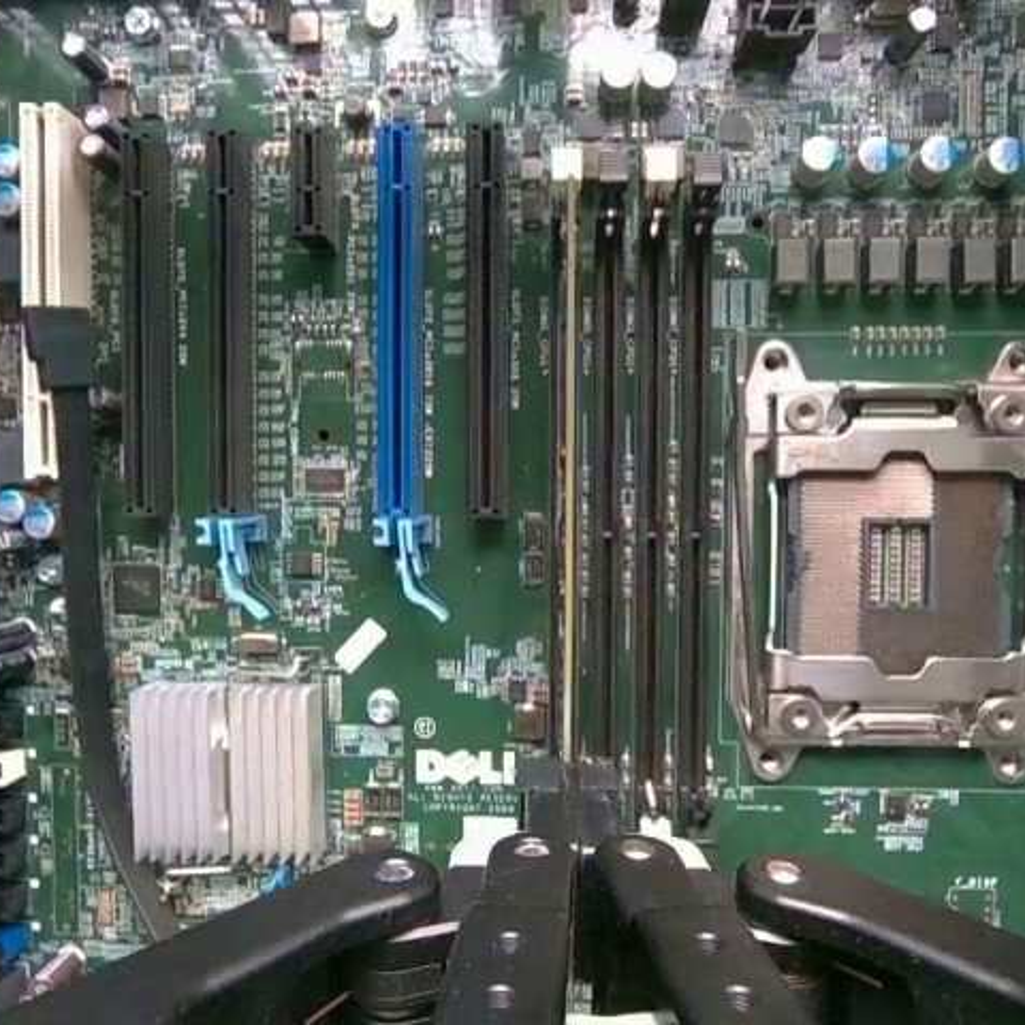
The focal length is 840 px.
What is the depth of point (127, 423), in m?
0.196
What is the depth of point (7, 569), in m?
0.208
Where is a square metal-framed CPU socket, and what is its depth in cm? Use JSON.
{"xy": [895, 545], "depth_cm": 19.5}
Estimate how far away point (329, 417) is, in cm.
20.3
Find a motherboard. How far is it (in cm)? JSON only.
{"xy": [584, 415], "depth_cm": 19.7}
